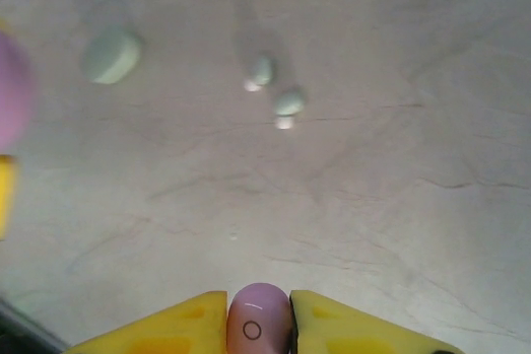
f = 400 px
Which side of the pale pebble-shaped case at 113,55 would you tap to send it toward the middle of the picture, right or left?
1: left 2: right

1

Because of the pale pebble-shaped case at 113,55, which side of the frame is the safe lane, left or right?
1: left 2: right

2

